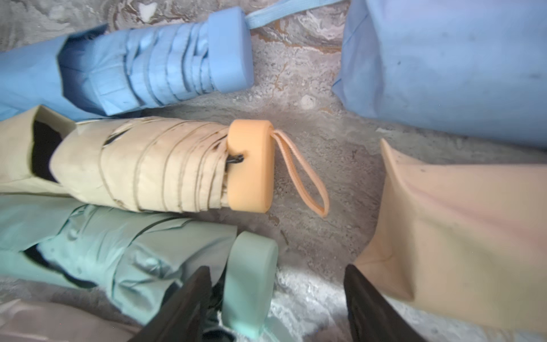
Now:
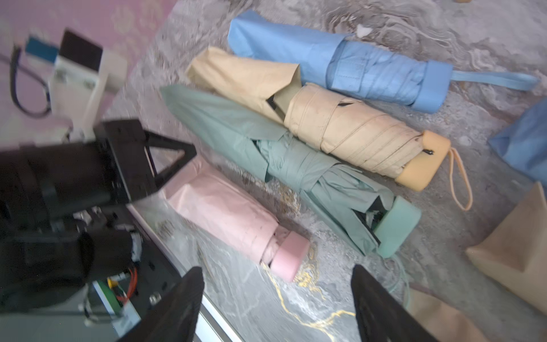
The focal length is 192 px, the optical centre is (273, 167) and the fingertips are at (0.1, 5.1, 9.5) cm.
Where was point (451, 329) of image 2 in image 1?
out of view
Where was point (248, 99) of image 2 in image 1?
[16, 185]
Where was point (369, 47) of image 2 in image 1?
[123, 33]
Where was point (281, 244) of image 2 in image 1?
out of view
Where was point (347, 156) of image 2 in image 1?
[160, 208]
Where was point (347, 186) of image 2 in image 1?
[140, 278]
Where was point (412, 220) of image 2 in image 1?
[258, 267]
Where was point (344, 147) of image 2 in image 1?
[144, 200]
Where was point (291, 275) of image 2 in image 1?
out of view
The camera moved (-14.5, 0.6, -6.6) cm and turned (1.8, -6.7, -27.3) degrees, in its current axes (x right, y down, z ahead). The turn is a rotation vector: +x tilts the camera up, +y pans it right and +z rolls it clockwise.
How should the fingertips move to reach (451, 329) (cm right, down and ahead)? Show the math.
In image 1: out of view, so can't triangulate
Depth by eye ~ 14.4 cm
Right of the camera ~ 13.4 cm
Down from the camera ~ 11.3 cm
Offset = (right, down, depth) - fingertips = (13.4, 11.3, 14.4) - (0.1, 5.1, 9.5) = (13.3, 6.2, 4.9) cm
Is that point where the fingertips would close? no
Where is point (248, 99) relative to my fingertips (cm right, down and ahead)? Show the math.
In image 1: (16, 185)
Lens distortion: small
Without the rotation = (16, 185) rotated by (-1.8, 6.7, 27.3) degrees = (87, 89)
Parallax in x = 87 - 248 = -161 px
Pixels from centre = 87 - 273 = -186 px
Depth = (focal length * move right - pixels from centre * move ahead) / parallax = (192 * (-14.5) - (-186) * (-6.6)) / (-161) = (-2784 - 1227.6) / (-161) = -4011.6 / (-161) = 24.9 cm
Right of the camera ~ -3.3 cm
Down from the camera ~ -8.2 cm
Offset = (right, down, depth) - fingertips = (-3.3, -8.2, 24.9) - (0.1, 5.1, 9.5) = (-3.4, -13.3, 15.4) cm
Is that point where the fingertips would close? no
